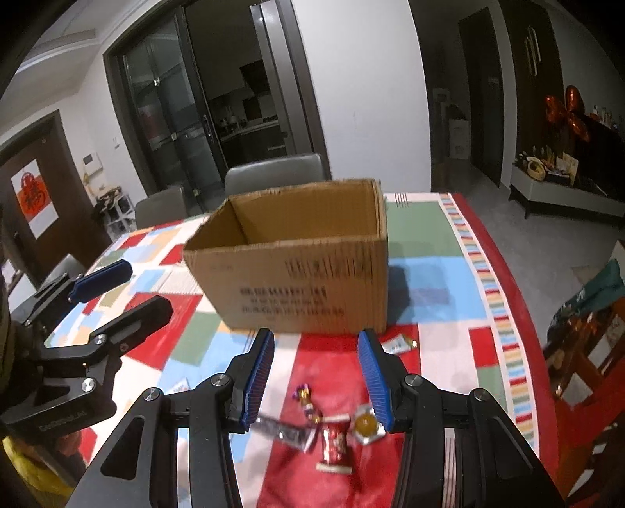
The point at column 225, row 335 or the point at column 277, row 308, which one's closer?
point at column 277, row 308
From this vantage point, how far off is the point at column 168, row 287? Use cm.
47.7
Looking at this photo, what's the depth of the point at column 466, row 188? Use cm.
204.7
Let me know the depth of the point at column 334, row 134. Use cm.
118.2
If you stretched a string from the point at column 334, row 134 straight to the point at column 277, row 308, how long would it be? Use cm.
120.4
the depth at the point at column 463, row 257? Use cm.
36.6
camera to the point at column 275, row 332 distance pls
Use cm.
32.9
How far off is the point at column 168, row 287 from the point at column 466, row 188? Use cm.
261.9
